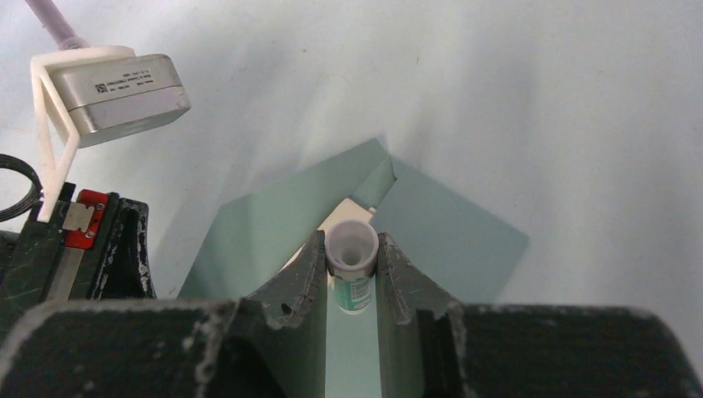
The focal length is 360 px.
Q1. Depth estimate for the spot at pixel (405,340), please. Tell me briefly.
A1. Maybe 2.8 in.

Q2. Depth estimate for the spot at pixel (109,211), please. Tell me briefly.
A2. Maybe 5.1 in.

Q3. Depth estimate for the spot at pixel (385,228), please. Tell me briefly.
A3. Maybe 9.3 in.

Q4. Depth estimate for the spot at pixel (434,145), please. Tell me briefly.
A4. Maybe 10.5 in.

